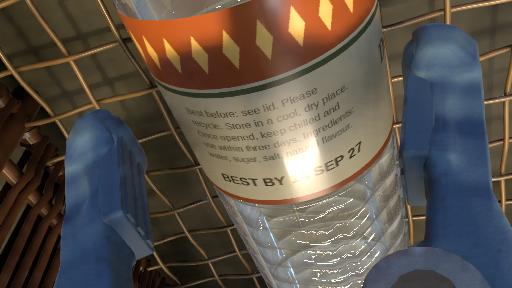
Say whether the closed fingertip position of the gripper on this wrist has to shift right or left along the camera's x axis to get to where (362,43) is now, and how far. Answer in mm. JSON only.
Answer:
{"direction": "right", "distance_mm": 23}

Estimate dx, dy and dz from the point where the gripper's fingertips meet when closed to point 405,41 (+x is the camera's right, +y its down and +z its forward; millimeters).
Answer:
(61, -31, 66)

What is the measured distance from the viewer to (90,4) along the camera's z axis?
0.582ft

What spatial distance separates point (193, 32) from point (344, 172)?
5.7 cm

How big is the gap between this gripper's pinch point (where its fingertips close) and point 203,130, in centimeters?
1.8

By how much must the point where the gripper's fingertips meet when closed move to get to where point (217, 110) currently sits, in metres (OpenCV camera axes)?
(-0.011, 0.004, -0.015)

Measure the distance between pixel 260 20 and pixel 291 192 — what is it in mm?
51

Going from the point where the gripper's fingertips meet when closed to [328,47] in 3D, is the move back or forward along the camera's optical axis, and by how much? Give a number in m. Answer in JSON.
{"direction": "back", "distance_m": 0.023}

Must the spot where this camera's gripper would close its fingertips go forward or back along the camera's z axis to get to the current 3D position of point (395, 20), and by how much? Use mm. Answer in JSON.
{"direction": "forward", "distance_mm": 60}

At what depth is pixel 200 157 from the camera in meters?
0.132

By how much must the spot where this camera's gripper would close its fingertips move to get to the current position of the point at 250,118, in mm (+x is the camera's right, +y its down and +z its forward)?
(-3, 6, -16)

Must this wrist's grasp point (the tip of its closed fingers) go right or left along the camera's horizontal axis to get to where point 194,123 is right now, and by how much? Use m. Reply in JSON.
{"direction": "left", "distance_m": 0.017}

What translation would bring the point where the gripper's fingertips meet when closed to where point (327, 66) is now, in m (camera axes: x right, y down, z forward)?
(0.014, -0.006, -0.021)

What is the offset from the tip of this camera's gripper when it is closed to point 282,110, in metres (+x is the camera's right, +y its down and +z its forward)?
(0.005, 0.004, -0.017)

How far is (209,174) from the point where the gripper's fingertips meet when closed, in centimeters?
3.0

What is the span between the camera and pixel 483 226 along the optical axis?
2.73 inches

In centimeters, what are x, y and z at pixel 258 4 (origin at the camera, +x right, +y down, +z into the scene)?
(0.0, -2.7, 8.8)

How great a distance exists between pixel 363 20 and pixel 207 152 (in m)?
0.053

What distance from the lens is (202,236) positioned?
27.9 centimetres

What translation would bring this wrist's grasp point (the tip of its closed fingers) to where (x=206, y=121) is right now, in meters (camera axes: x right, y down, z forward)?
(-0.014, 0.006, -0.010)
